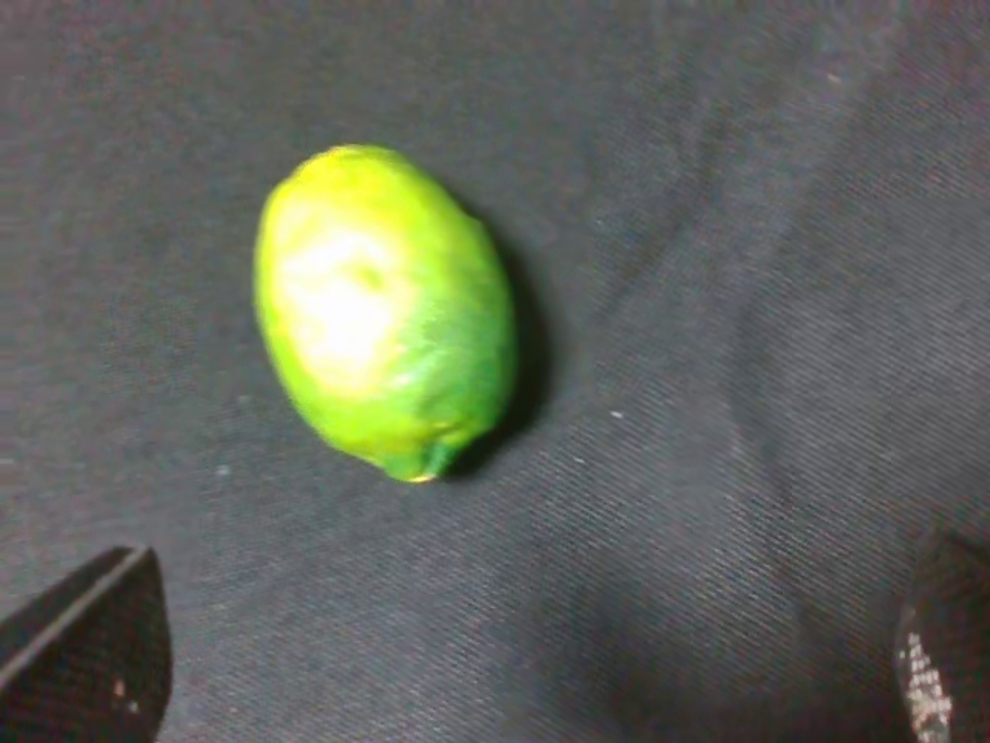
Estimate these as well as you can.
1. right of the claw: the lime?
No
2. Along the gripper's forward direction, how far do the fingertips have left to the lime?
10.2 cm
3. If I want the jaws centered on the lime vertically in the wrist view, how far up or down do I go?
Up: 0.8 cm
